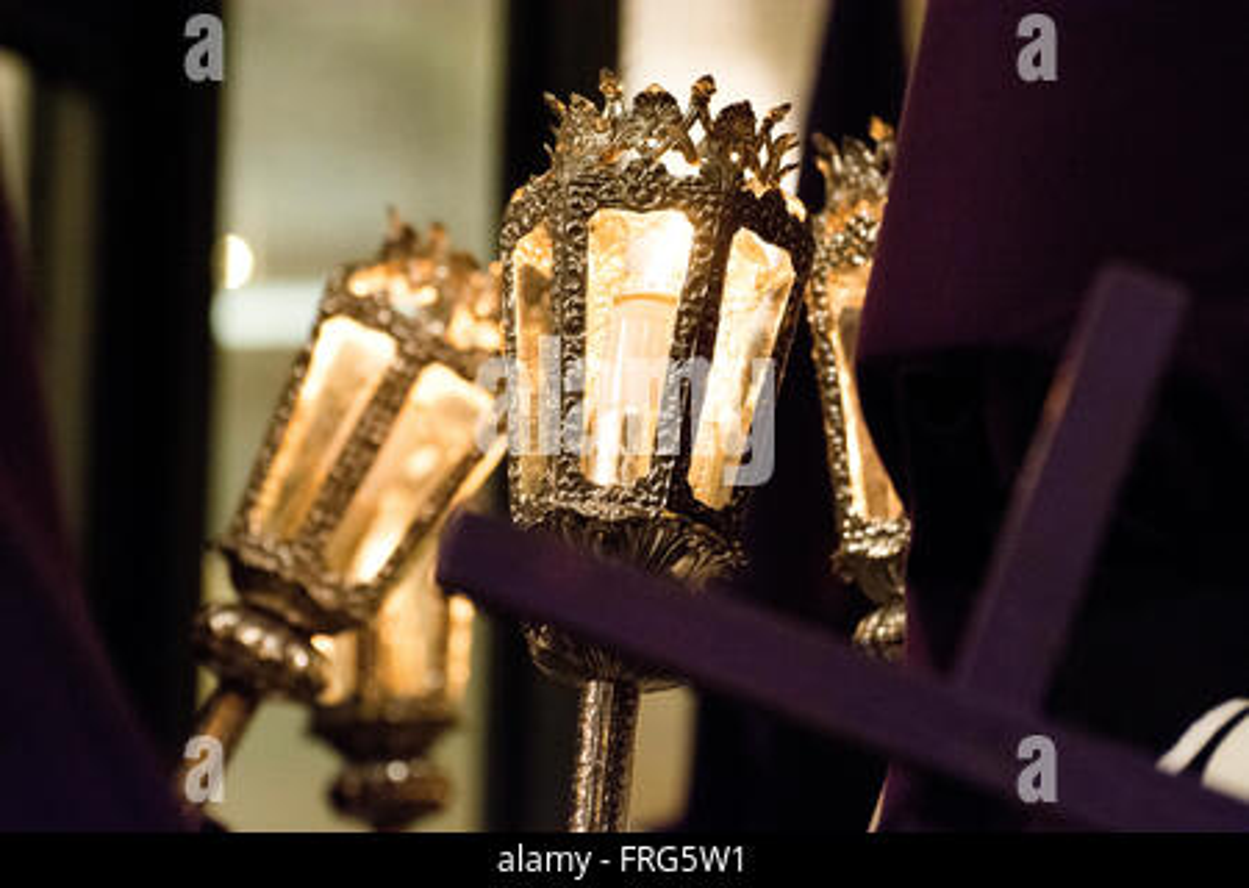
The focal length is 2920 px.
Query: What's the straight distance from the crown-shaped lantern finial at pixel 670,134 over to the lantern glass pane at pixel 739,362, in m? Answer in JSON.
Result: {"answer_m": 0.14}
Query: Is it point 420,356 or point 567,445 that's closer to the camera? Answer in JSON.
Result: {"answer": "point 567,445"}
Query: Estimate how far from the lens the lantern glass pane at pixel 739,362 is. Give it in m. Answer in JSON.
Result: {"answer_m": 1.70}
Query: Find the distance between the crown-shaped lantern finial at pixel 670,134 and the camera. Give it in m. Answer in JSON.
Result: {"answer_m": 1.69}
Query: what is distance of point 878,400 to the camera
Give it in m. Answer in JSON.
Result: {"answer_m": 1.55}
